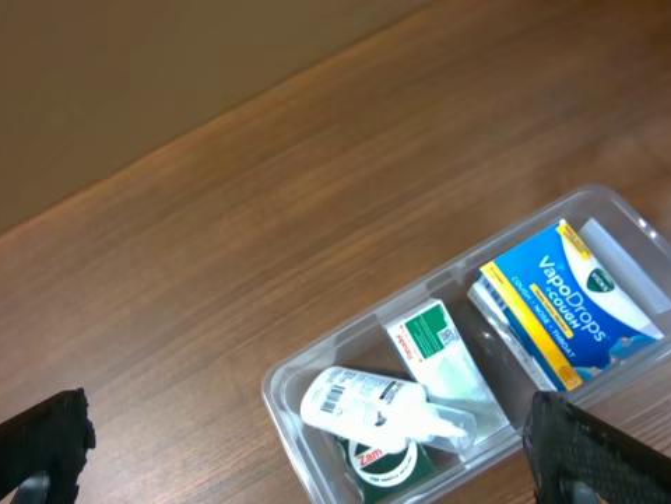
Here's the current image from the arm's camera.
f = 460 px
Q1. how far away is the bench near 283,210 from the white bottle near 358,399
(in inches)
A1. approx. 9.1 inches

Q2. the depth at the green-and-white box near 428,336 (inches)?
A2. approx. 14.6 inches

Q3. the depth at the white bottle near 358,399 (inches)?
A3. approx. 14.3 inches

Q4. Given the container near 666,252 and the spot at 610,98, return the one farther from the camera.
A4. the spot at 610,98

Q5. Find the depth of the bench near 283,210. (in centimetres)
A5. approx. 50.7 centimetres

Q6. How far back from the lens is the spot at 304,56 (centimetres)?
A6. approx. 56.3 centimetres

